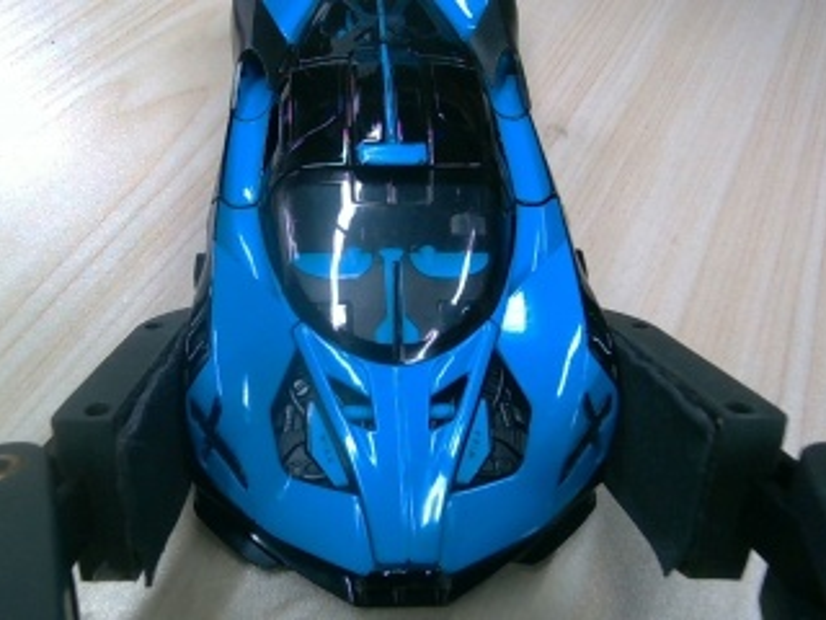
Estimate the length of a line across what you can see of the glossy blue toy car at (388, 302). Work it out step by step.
True span ≈ 6.4 cm
Edge pixels: (197, 302), (592, 302)
Span in the image = 592 - 197 = 395 px
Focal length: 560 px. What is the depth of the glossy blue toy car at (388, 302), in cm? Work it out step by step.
Distance from the camera = focal length × true span / span in the image = 560 × 6.4 / 395 = 9.1 cm
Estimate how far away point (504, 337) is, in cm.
8.9
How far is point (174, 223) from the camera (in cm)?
12.9
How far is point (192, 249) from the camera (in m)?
0.126
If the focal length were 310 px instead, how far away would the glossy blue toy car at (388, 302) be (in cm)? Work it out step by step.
Distance from the camera = focal length × true span / span in the image = 310 × 6.4 / 395 = 5.0 cm
